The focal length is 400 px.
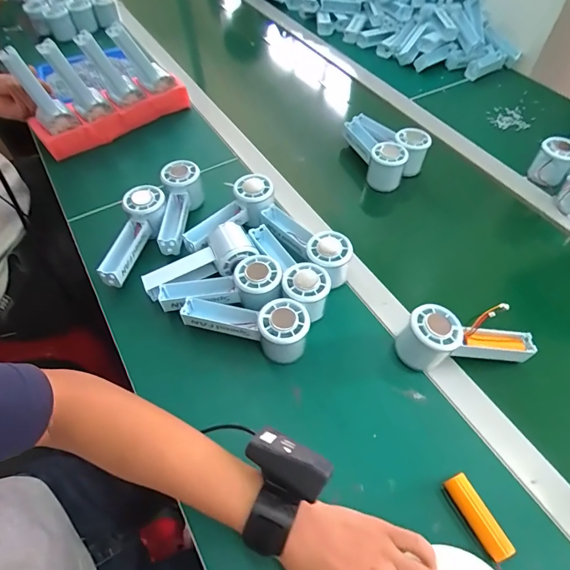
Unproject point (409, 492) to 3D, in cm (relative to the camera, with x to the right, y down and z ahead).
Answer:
(12.2, 20.3, 39.1)

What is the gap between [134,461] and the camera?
34.0cm

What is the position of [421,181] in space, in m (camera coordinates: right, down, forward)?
(0.412, -0.313, 1.204)

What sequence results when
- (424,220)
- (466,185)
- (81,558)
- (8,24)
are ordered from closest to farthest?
(81,558), (8,24), (466,185), (424,220)

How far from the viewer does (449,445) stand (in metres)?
0.417

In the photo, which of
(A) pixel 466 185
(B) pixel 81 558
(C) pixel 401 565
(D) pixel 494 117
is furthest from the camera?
(A) pixel 466 185

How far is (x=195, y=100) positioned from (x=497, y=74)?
0.657 m

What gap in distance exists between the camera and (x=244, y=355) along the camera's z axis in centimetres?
48.5

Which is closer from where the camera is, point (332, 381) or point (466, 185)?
point (332, 381)

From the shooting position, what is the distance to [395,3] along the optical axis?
3.059 ft

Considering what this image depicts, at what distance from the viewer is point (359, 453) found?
0.416 m

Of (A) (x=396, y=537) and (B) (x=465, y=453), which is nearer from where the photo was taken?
(A) (x=396, y=537)

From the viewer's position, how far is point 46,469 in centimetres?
48.7

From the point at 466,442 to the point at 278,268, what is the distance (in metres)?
0.281

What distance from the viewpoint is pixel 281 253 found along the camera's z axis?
0.582m

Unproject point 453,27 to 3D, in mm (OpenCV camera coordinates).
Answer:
(372, -566, 879)

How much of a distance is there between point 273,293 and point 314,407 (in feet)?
0.453

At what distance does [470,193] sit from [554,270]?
1.031 feet

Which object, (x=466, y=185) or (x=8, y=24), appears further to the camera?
(x=466, y=185)

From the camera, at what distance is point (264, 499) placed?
0.329 meters

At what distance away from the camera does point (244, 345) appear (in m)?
0.488

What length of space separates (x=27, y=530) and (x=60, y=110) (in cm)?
62.9

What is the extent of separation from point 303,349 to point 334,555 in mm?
212
